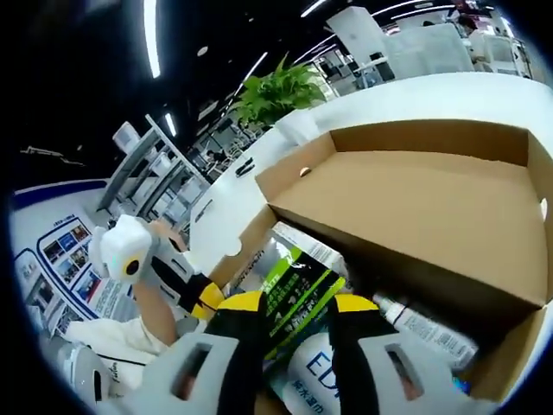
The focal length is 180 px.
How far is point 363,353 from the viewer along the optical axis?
4.7 cm

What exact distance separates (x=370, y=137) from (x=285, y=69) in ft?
1.711

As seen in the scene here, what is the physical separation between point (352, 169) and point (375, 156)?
1.71 inches

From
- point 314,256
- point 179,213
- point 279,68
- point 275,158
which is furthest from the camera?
point 179,213

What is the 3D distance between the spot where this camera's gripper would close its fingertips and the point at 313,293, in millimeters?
12

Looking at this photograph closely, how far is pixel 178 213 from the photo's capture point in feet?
6.890

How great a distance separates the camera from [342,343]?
0.056 meters

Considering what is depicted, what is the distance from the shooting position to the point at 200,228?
0.776 m

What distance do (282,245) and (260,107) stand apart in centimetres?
54.1

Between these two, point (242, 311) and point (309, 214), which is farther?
point (309, 214)

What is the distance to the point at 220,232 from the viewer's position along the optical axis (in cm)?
56.5

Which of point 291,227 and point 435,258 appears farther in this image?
point 291,227

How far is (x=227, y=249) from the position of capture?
1.464ft

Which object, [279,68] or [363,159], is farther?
[279,68]

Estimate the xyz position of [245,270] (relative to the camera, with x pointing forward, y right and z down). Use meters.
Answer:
(0.217, -0.057, 0.075)

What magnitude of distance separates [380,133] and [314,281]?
20.9 centimetres

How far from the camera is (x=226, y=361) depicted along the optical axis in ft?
0.139

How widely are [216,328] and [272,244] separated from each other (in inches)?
6.18

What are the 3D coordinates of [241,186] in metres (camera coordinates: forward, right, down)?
(0.794, -0.222, -0.112)

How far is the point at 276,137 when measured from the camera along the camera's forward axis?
1144 millimetres

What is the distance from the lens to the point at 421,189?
0.402ft

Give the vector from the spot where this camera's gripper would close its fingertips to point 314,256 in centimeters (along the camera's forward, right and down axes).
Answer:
(2.8, 0.9, -1.6)

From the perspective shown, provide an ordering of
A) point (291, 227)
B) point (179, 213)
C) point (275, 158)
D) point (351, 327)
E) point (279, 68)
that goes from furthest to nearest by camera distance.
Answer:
point (179, 213), point (275, 158), point (279, 68), point (291, 227), point (351, 327)

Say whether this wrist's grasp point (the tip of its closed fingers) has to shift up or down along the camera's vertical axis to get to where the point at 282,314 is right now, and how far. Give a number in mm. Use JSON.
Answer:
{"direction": "down", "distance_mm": 32}

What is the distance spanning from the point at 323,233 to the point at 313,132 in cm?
60.4

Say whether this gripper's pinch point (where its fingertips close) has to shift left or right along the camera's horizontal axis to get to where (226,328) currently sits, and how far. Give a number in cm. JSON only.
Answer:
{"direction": "left", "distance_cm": 3.8}

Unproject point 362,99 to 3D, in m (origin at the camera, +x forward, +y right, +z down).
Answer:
(0.665, 0.322, -0.502)
